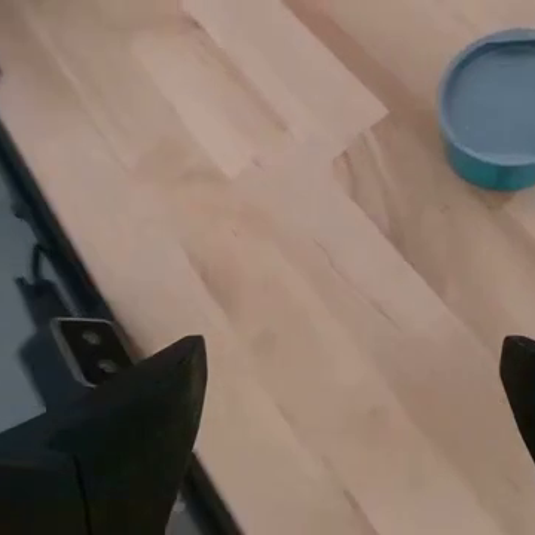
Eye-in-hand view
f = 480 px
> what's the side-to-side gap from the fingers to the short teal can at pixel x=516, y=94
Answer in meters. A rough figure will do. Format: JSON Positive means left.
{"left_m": -0.08}
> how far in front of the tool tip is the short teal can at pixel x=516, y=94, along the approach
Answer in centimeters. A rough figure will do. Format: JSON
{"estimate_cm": 13}
